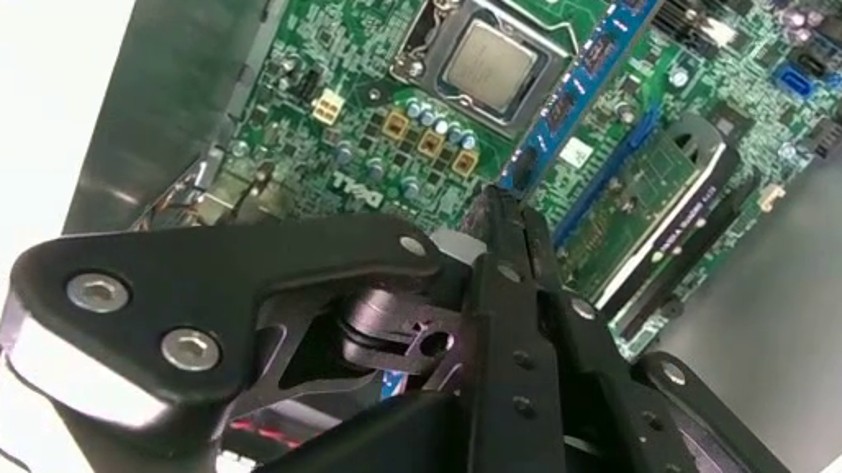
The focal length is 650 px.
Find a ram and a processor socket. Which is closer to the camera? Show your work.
Ram: pixel (618, 27), depth ≈ 17.3 cm
Processor socket: pixel (487, 58), depth ≈ 28.2 cm
Comparison: 17.3 < 28.2
Closer: ram
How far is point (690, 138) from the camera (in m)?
0.259
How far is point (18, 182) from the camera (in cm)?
16.6
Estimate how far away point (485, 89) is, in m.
0.288
